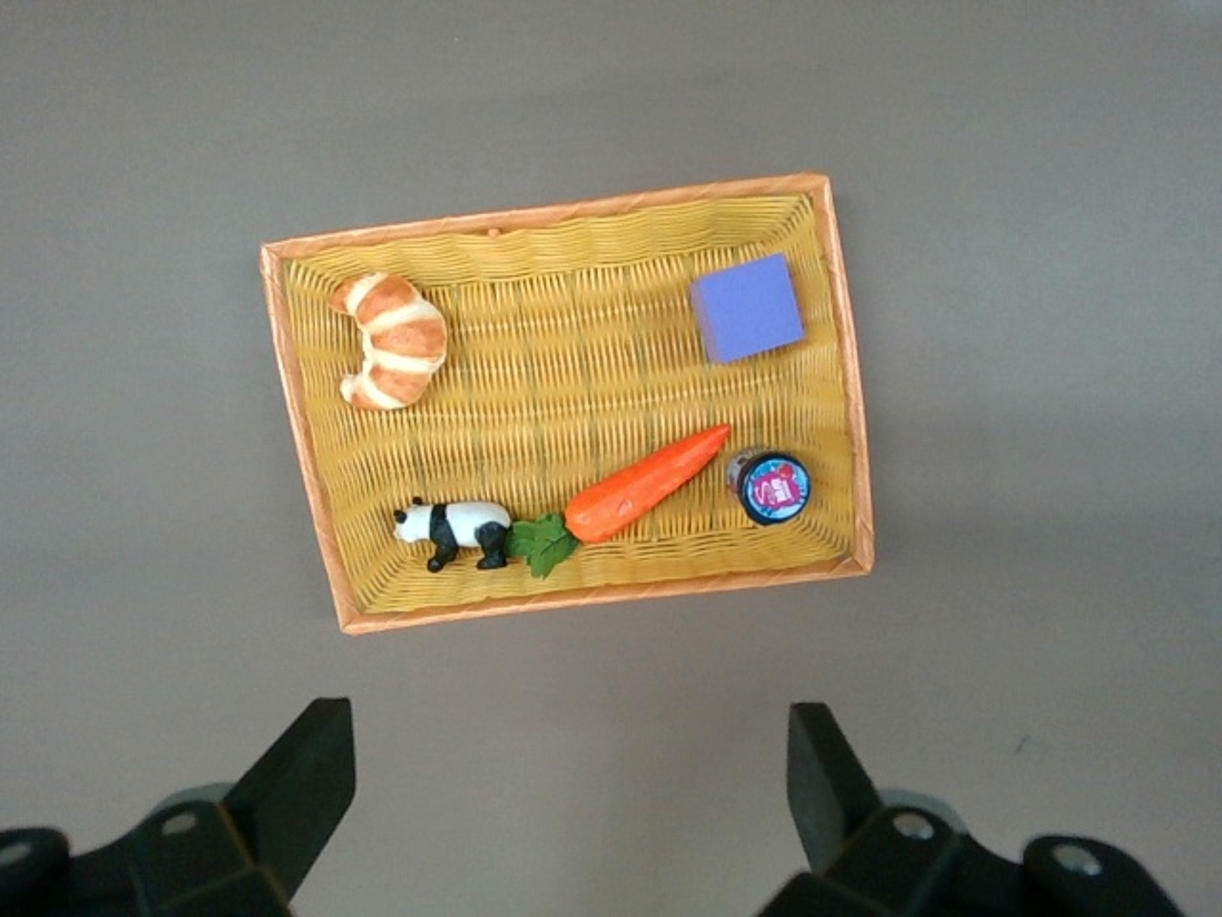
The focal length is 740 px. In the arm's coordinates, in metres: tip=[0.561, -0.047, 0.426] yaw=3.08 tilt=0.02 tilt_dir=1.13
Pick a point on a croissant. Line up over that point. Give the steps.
Croissant: at (401, 325)
Going straight down, the gripper lands at: (607, 495)
Error right in the picture ≈ -0.142 m
Error up in the picture ≈ 0.127 m
Picture right, in the arm's axes = (cos(yaw), sin(yaw)) = (cos(3.08), sin(3.08)) = (-0.998, 0.062)
Picture up, in the arm's axes = (-sin(yaw), cos(yaw)) = (-0.062, -0.998)
Move = error right × picture right + error up × picture up = -0.142 × (-0.998, 0.062) + 0.127 × (-0.062, -0.998) = (0.134, -0.136) m
Goal = tip + move = (0.561, -0.047) + (0.134, -0.136) = (0.695, -0.183) m
Distance to move = √(0.134² + (-0.136)²) = 0.191 m
Lined up to begin with (within 0.02 m)? 0.191 ≥ 0.02, so no
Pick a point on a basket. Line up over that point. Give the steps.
Basket: at (575, 371)
Going straight down, the gripper lands at: (607, 495)
Error right in the picture ≈ -0.023 m
Error up in the picture ≈ 0.094 m
Picture right, in the arm's axes = (cos(yaw), sin(yaw)) = (cos(3.08), sin(3.08)) = (-0.998, 0.062)
Picture up, in the arm's axes = (-sin(yaw), cos(yaw)) = (-0.062, -0.998)
Move = error right × picture right + error up × picture up = -0.023 × (-0.998, 0.062) + 0.094 × (-0.062, -0.998) = (0.017, -0.095) m
Goal = tip + move = (0.561, -0.047) + (0.017, -0.095) = (0.578, -0.142) m
Distance to move = √(0.017² + (-0.095)²) = 0.097 m
Lined up to begin with (within 0.02 m)? 0.097 ≥ 0.02, so no
